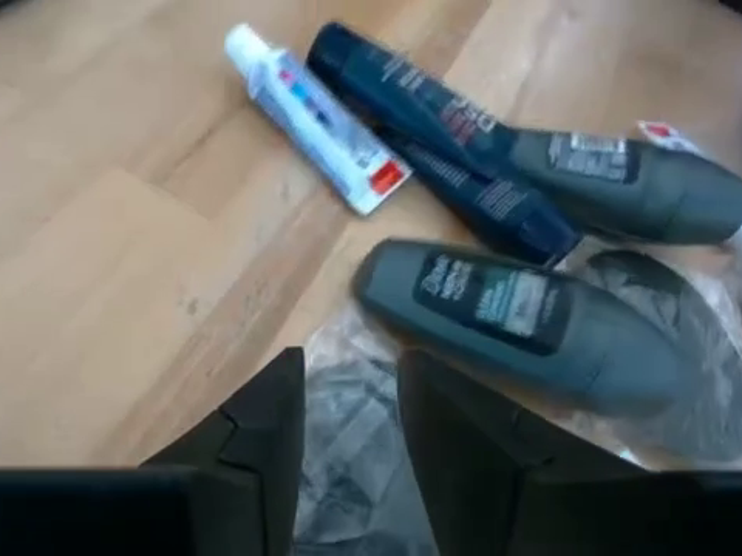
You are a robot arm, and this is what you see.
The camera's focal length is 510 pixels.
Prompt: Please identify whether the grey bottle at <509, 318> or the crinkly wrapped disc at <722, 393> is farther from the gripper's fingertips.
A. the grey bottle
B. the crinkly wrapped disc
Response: B

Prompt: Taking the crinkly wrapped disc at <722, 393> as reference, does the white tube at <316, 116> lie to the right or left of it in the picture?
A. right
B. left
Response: B

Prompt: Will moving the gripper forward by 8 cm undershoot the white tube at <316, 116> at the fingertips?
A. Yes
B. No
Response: A

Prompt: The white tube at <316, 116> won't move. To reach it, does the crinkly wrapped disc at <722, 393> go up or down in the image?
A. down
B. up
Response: B

